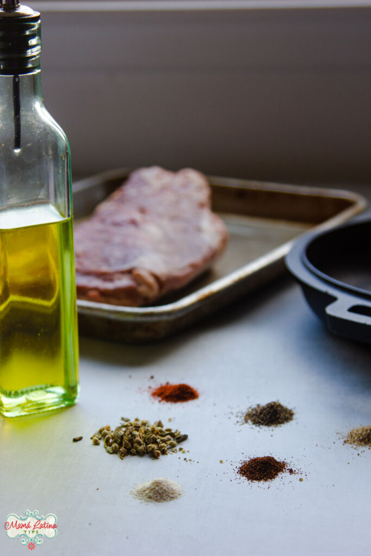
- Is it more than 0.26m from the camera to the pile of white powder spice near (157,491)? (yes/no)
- Yes
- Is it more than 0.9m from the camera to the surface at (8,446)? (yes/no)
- No
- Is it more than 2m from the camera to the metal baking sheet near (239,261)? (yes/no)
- No
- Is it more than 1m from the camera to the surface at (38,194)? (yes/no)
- No
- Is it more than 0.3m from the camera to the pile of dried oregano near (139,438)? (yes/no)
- Yes
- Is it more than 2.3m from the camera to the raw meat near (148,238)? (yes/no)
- No
